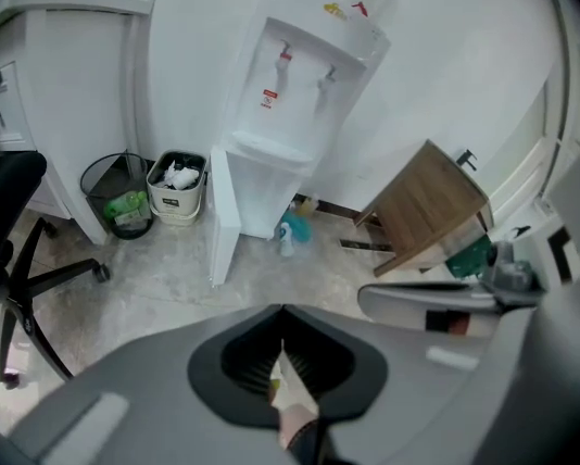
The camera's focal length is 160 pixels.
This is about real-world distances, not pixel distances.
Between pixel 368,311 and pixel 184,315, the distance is 0.582m.
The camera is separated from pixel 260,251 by 0.728m.
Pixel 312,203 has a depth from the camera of 0.896m.
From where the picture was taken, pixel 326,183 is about 0.893m away.
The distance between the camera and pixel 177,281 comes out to 0.504m.
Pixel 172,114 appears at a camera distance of 0.465m.
